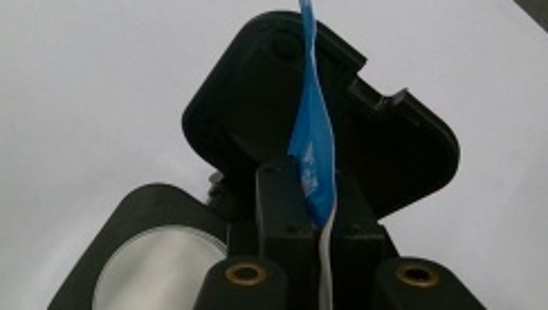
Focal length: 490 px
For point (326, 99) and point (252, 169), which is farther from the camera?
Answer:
Point (252, 169) sits farther back.
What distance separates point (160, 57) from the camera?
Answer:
It's 11.0 in away.
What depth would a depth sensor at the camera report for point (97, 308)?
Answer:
I'd say 6.4 in.
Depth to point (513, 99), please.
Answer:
Its depth is about 15.1 in.
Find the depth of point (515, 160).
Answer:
It's 14.6 in away.
